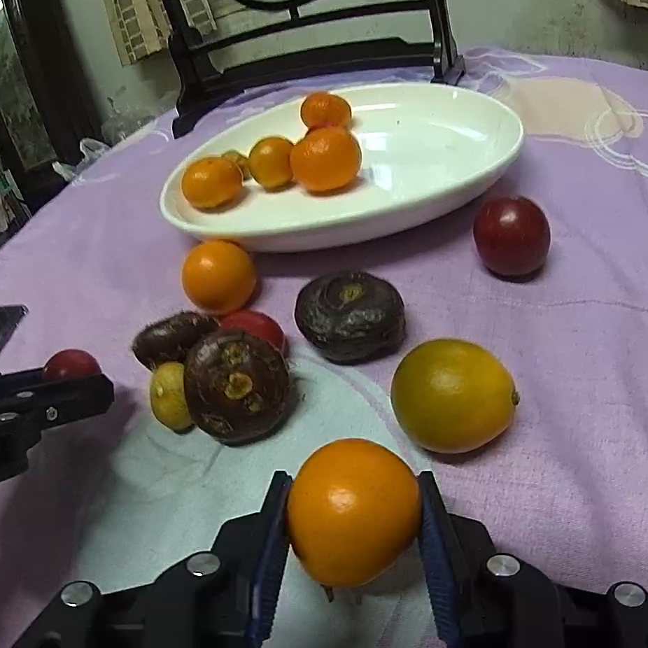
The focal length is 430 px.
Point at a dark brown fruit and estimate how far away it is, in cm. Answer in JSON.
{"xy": [237, 379], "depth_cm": 15.3}
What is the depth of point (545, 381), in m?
0.16
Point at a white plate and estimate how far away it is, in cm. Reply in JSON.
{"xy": [435, 145], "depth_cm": 28.4}
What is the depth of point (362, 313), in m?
0.17
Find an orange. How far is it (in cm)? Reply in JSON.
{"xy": [353, 505], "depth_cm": 9.6}
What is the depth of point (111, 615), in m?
0.06
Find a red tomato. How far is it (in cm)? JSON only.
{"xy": [70, 363], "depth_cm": 16.5}
